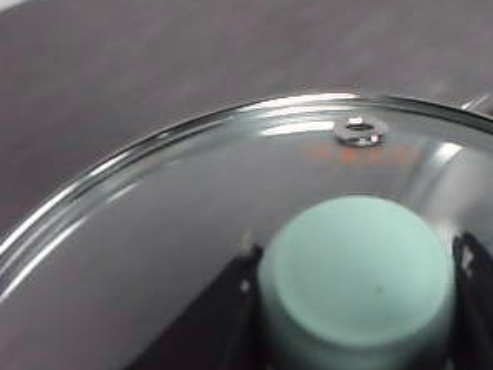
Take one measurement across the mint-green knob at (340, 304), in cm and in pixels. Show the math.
Actual size ≈ 2.6 cm
Edges: (263, 304), (452, 304)
Apparent size = 452 - 263 = 189 px
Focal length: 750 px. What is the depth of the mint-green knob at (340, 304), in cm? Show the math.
Depth = focal length · actual size / apparent size = 750 · 2.6 / 189 = 10.3 cm
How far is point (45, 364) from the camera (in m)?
0.147
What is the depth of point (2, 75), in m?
0.551
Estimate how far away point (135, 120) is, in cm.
52.1
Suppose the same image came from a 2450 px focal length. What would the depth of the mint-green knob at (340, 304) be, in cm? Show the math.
Depth = focal length · actual size / apparent size = 2450 · 2.6 / 189 = 33.7 cm
